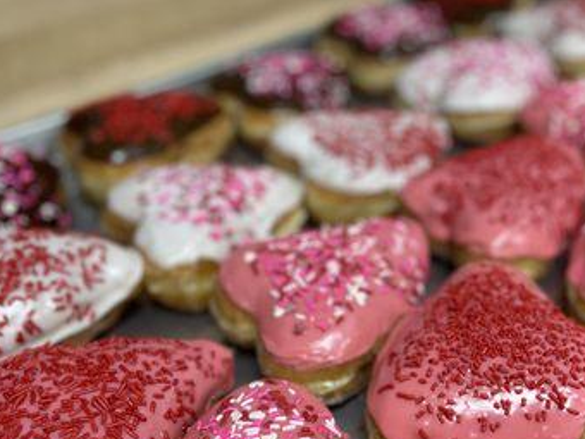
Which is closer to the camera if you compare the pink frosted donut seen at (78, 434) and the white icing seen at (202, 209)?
The pink frosted donut is in front.
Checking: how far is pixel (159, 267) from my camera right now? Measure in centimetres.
Approximately 50.4 cm.
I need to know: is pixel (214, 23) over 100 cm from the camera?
No.
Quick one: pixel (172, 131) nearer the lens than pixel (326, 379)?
No.
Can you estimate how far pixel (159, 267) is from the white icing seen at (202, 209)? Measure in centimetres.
Roughly 3.2 cm.
